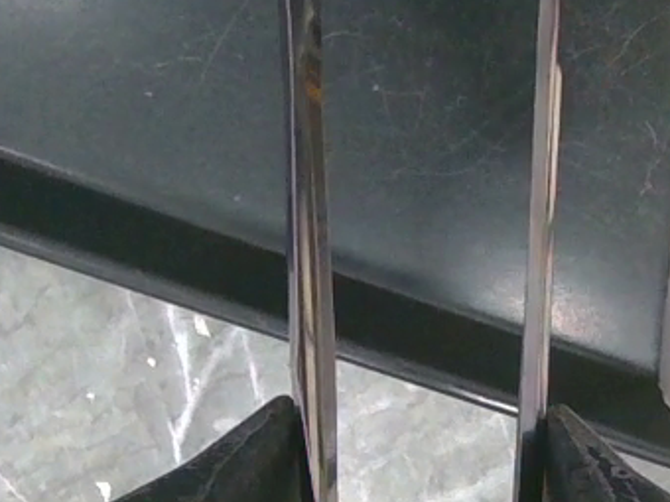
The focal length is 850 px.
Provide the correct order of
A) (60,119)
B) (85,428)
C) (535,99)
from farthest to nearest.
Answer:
(85,428) → (60,119) → (535,99)

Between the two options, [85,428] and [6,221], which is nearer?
[6,221]

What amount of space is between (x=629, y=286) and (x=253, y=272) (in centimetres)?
10.5

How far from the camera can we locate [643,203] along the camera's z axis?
22.5 centimetres

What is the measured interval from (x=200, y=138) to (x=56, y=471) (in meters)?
0.12

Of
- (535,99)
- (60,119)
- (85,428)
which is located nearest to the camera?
(535,99)

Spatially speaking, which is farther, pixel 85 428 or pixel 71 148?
pixel 85 428

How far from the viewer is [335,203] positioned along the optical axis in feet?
0.78

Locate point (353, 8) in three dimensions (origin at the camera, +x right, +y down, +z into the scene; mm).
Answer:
(6, -61, 223)

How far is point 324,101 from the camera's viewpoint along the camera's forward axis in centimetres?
23.1

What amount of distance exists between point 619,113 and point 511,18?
3.8 centimetres

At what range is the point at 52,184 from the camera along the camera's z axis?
9.68 inches

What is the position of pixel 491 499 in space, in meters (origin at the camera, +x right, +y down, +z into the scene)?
(0.049, 0.078, 0.259)

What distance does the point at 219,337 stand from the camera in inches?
10.09

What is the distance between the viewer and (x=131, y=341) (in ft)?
0.86

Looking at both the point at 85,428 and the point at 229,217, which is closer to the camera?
the point at 229,217

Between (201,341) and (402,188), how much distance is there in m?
0.08

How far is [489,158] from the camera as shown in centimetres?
22.9

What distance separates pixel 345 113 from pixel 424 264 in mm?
47

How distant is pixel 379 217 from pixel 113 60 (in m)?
0.08

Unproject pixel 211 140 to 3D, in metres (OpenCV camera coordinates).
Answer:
(-0.032, -0.029, 0.239)

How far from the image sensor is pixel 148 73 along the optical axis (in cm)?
23.6

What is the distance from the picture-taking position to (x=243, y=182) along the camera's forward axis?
24.1 centimetres
